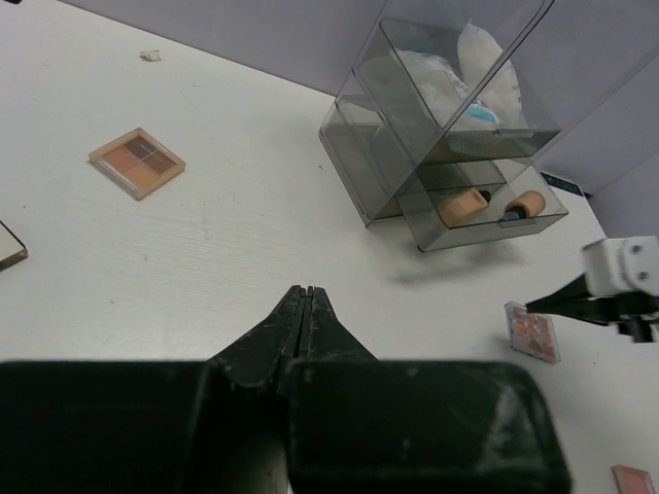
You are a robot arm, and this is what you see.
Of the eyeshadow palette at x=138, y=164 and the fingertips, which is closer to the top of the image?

The eyeshadow palette at x=138, y=164 is closer to the top edge than the fingertips.

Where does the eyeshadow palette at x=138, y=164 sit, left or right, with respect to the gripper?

I'd say left.

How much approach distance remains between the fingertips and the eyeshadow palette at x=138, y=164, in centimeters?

The eyeshadow palette at x=138, y=164: 25.4 cm.

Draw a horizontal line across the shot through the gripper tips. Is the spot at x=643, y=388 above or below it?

The spot at x=643, y=388 appears below the gripper tips in the shot.

